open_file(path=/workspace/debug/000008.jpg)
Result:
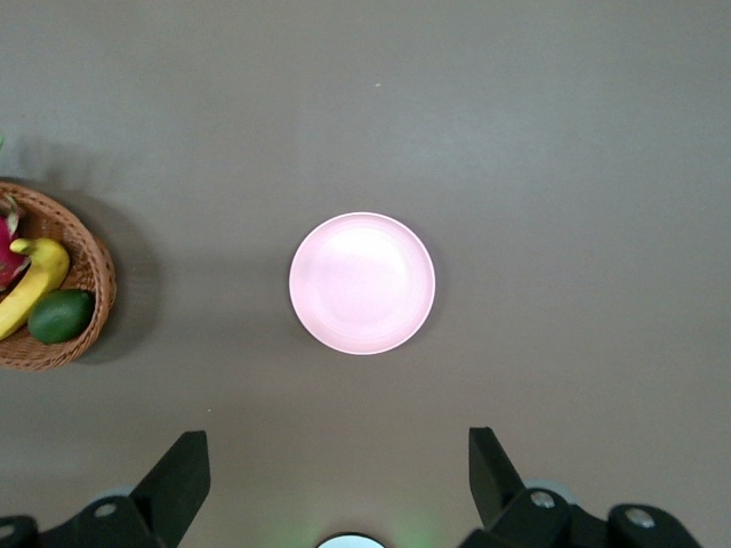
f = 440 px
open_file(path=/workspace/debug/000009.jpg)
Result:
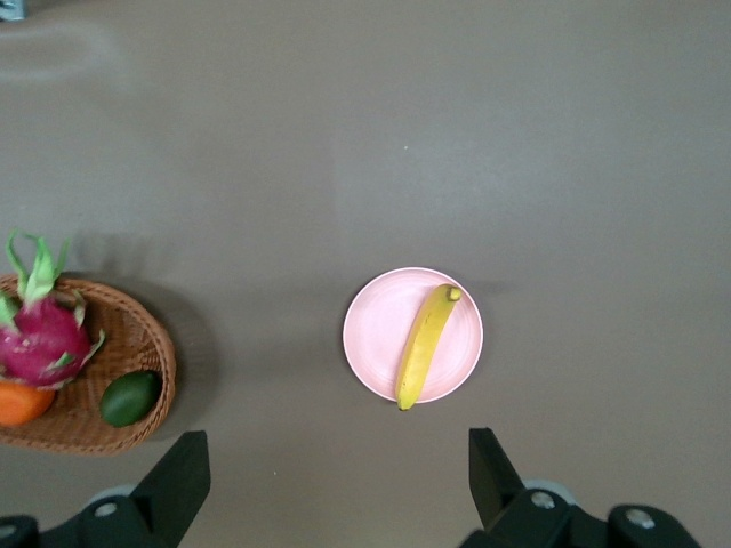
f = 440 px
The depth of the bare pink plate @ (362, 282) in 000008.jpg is 617 mm.
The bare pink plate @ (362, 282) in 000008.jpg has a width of 201 mm.
